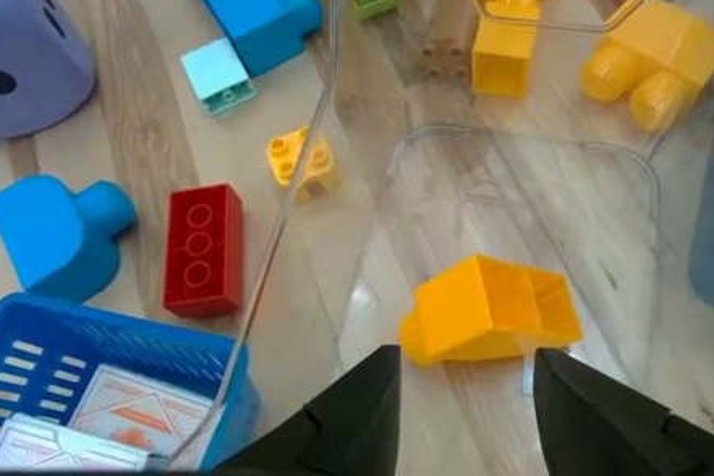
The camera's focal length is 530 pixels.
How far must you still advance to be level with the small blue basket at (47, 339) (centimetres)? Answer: About 11.2 centimetres along the axis.
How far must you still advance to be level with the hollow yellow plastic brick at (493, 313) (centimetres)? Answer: About 8.7 centimetres along the axis.
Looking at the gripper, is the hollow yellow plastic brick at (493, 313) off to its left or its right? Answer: Looks like right.
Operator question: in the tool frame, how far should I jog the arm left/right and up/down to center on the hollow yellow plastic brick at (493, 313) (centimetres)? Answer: The gripper should go 1.7 centimetres to the right and 2.6 centimetres down.
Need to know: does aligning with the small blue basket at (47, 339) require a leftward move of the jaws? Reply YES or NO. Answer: YES
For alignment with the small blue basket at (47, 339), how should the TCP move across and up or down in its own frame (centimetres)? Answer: Aligning the claw with the small blue basket at (47, 339) in the tool frame takes 17.6 centimetres to the left and 5.0 centimetres down.
